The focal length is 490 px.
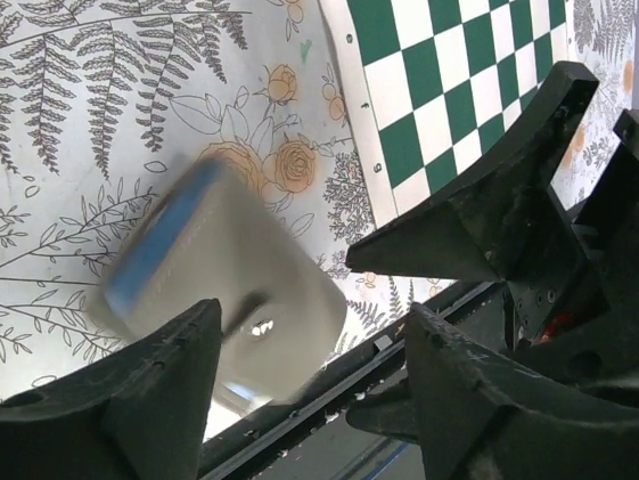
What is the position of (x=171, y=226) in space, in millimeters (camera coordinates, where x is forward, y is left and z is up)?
(178, 54, 5)

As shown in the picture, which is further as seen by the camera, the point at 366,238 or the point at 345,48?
the point at 345,48

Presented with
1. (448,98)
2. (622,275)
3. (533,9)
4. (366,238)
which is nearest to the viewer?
(622,275)

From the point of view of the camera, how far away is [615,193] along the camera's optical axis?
0.605 feet

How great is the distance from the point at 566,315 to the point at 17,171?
0.20 m

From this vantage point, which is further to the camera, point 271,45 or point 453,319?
point 453,319

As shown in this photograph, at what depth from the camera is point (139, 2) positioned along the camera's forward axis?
7.24 inches

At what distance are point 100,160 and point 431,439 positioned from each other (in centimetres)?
14.9

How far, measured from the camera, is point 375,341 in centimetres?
31.2

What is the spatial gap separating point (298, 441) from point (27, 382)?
0.491 ft

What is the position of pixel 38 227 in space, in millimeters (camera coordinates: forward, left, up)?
(168, 97, 4)

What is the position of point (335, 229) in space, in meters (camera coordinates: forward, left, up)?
(0.273, -0.009, 0.006)

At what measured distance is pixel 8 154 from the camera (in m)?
0.16

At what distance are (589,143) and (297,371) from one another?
478mm

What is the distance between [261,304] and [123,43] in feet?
0.37

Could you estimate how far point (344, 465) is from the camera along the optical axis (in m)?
0.30

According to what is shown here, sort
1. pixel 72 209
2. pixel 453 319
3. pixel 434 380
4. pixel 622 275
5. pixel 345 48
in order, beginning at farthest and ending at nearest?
1. pixel 453 319
2. pixel 345 48
3. pixel 72 209
4. pixel 622 275
5. pixel 434 380

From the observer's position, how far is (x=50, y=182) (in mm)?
169

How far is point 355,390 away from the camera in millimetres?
304

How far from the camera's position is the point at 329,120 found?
0.26 m

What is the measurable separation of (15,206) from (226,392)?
0.368 feet

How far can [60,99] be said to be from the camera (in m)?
0.17

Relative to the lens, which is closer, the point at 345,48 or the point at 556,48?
the point at 345,48
